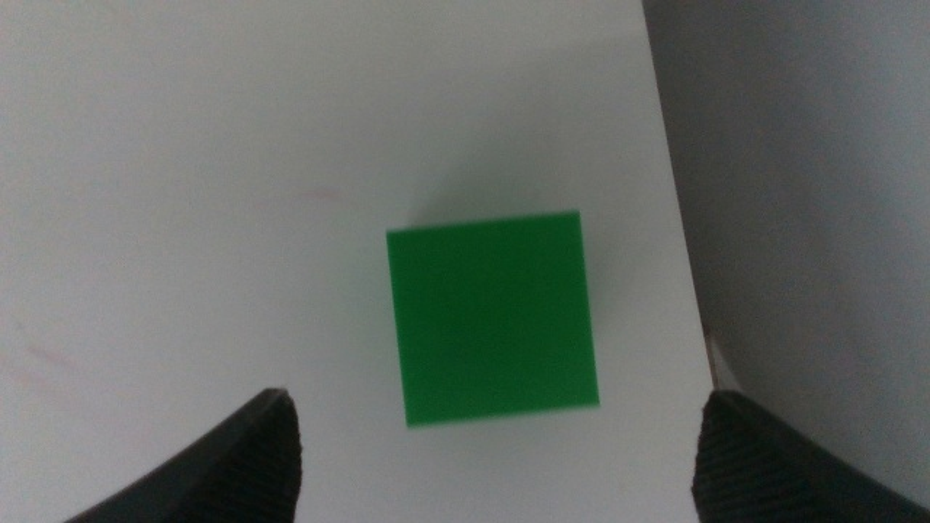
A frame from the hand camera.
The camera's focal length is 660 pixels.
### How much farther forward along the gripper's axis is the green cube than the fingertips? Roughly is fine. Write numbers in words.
Two inches.

